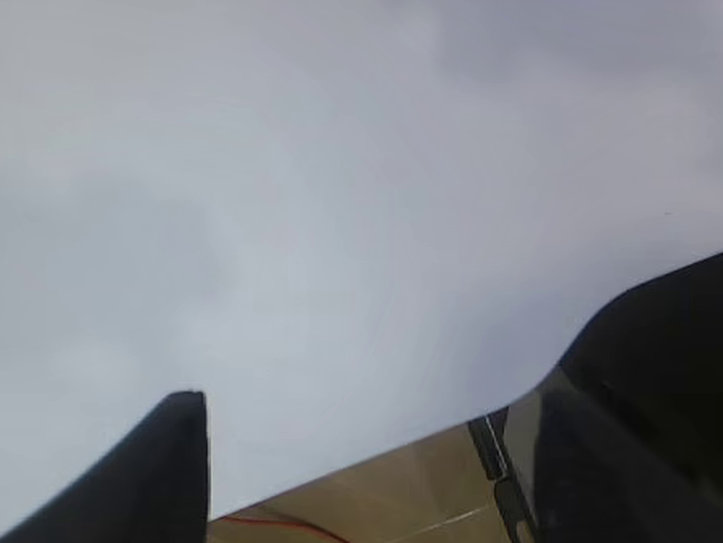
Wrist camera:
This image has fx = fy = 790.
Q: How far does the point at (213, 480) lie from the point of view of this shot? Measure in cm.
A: 30.3
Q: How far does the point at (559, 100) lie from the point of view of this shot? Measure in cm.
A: 27.8
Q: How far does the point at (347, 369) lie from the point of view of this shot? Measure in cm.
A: 29.5
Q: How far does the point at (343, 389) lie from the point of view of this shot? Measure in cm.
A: 29.6
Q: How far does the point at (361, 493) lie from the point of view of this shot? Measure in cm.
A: 108.9
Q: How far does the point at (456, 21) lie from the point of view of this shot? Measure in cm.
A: 27.6
